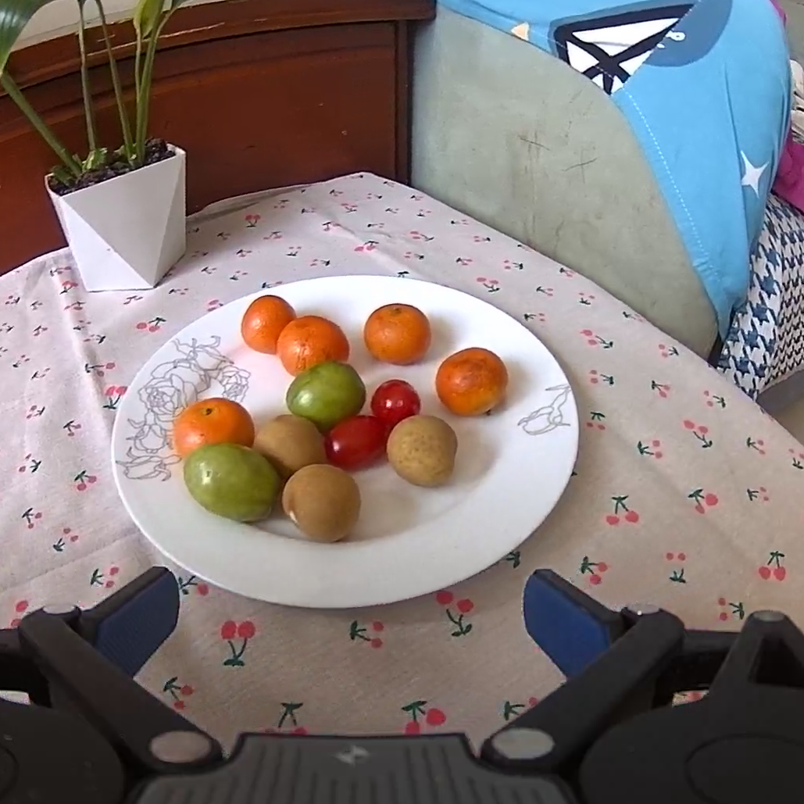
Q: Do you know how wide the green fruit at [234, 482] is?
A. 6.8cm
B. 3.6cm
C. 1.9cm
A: B
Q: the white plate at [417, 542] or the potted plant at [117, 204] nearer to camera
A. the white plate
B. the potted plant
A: A
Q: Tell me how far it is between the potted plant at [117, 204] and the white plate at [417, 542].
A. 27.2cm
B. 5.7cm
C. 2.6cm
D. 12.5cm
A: A
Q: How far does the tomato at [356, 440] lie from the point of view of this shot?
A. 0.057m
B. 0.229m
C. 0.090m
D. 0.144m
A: B
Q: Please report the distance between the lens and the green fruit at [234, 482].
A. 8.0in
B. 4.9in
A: A
